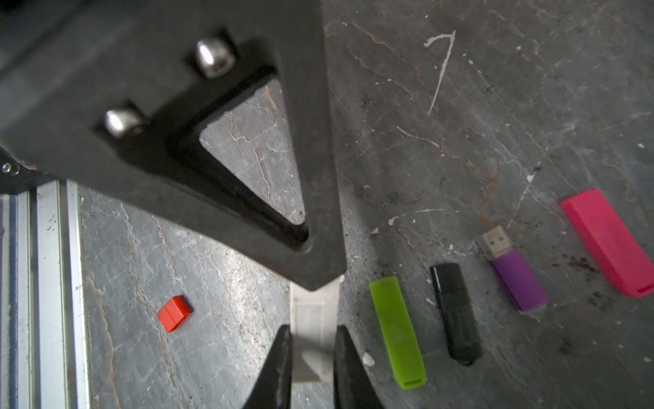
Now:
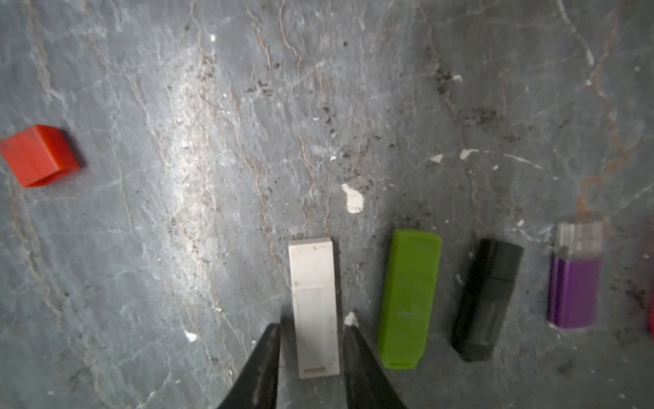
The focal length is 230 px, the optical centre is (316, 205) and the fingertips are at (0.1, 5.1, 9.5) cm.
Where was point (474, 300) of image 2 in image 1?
[443, 312]
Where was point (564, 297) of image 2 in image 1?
[509, 286]
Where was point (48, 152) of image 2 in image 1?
[178, 309]
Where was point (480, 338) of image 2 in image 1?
[461, 341]
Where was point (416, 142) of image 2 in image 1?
[359, 227]
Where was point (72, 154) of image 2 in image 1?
[186, 306]
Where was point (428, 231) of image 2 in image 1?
[390, 276]
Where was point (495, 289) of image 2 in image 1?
[452, 299]
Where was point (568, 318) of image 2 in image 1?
[523, 302]
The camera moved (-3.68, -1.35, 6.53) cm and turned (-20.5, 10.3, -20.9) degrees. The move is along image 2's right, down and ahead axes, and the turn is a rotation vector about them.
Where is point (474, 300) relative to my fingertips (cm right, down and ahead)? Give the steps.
In image 1: (443, 312)
Lens distortion: small
With the camera's turn undone = (443, 312) rotated by (20.5, -10.3, 20.9) degrees = (359, 245)
Disparity in x = 359 − 474 = -115 px
Pixels from centre = 359 − 316 = 43 px
Depth = (focal length × move right − pixels from centre × move ahead) / disparity = (230 × (-3.68) − 43 × 6.53) / (-115) = (-846.4 − 280.79) / (-115) = -1127.19 / (-115) = 9.8 cm
Right of the camera ≈ 6.8 cm
Down from the camera ≈ 3.8 cm
From the fingertips = (right, down, depth) − fingertips = (6.8, 3.8, 9.8) − (0.1, 5.1, 9.5) = (6.7, -1.3, 0.3) cm
Between the fingers? no
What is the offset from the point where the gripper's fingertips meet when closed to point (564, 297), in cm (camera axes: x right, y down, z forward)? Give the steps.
In image 1: (509, 286)
Lens distortion: small
With the camera's turn undone = (509, 286) rotated by (20.5, -10.3, 20.9) degrees = (415, 242)
Disparity in x = 415 − 564 = -149 px
Pixels from centre = 415 − 316 = 99 px
Depth = (focal length × move right − pixels from centre × move ahead) / disparity = (230 × (-3.68) − 99 × 6.53) / (-149) = (-846.4 − 646.47) / (-149) = -1492.87 / (-149) = 10.0 cm
Right of the camera ≈ 10.9 cm
Down from the camera ≈ 3.7 cm
From the fingertips = (right, down, depth) − fingertips = (10.9, 3.7, 10.0) − (0.1, 5.1, 9.5) = (10.8, -1.4, 0.5) cm
Between the fingers? no
